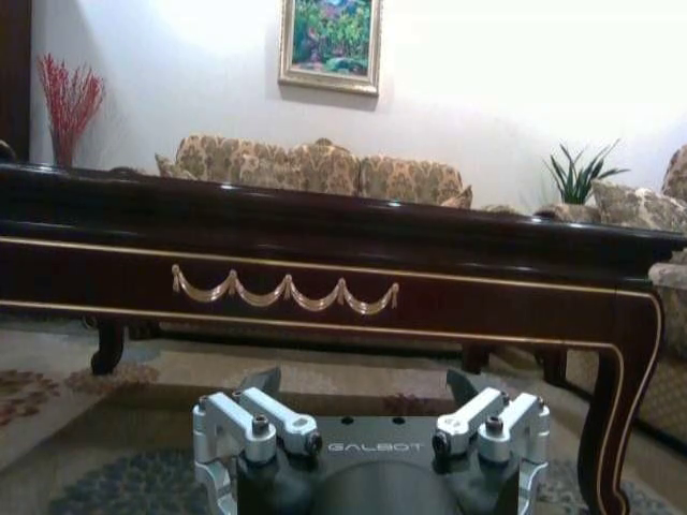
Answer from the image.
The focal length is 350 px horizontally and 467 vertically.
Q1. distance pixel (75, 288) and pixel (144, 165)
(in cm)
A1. Going straight from pixel (75, 288) to pixel (144, 165) covers 209.7 cm.

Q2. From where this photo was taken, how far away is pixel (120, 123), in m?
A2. The distance between the lens and pixel (120, 123) is 2.547 m.

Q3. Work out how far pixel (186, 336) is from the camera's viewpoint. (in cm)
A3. Pixel (186, 336) sits 177.3 cm from the camera.

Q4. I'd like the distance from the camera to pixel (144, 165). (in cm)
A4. From where the picture was taken, pixel (144, 165) is about 246.4 cm away.

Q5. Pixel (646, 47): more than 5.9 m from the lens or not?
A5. no

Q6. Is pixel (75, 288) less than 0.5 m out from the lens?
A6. no

